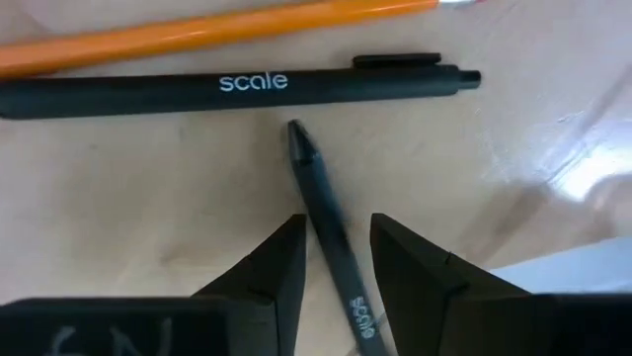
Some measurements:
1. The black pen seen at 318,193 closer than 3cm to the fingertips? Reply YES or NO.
YES.
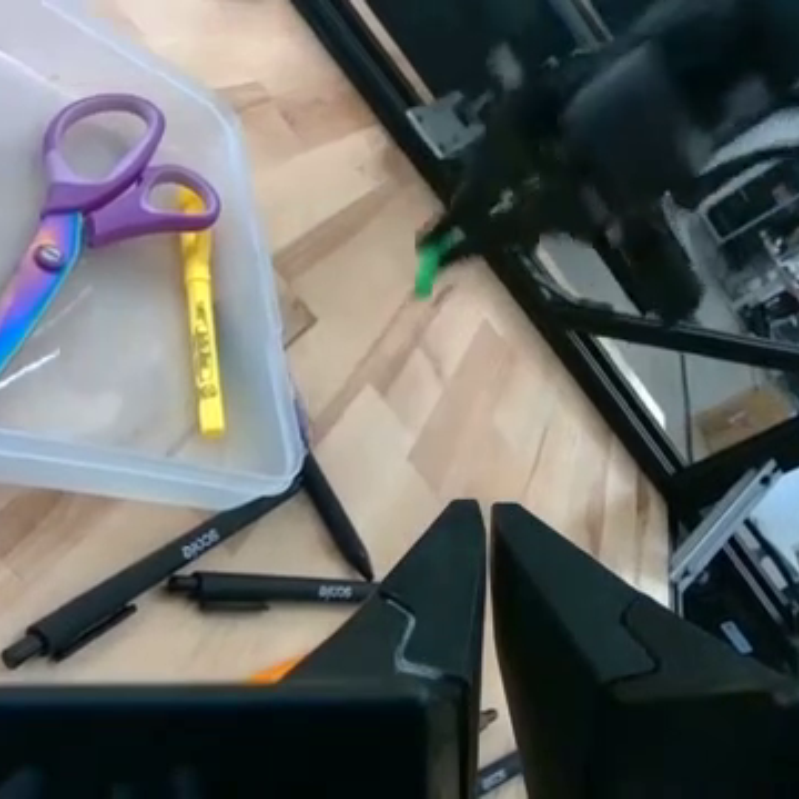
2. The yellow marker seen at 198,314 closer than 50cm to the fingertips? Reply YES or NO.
YES.
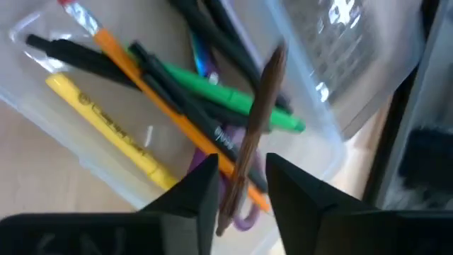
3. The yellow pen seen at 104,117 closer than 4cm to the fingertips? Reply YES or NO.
NO.
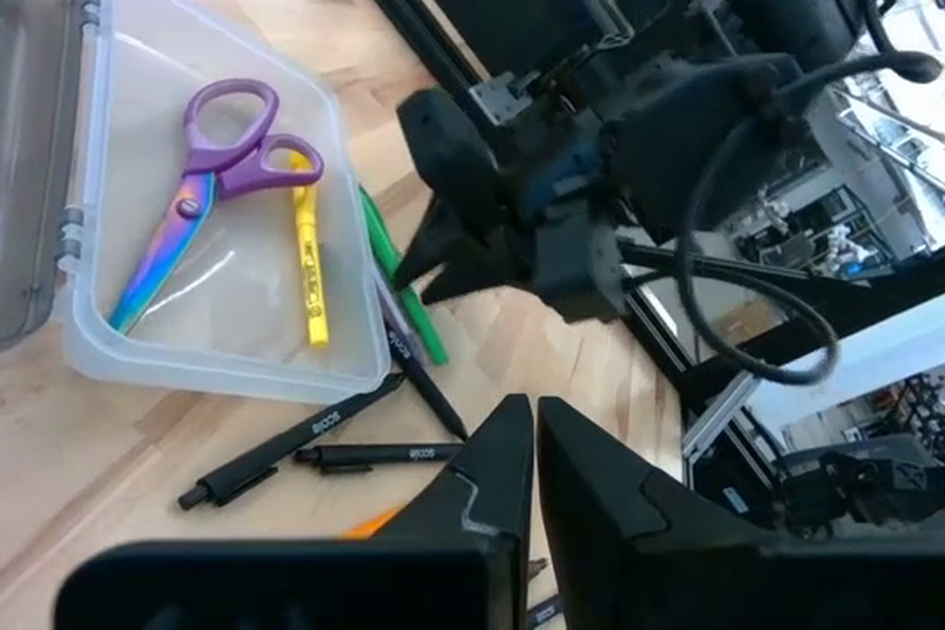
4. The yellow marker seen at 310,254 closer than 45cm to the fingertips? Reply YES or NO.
YES.
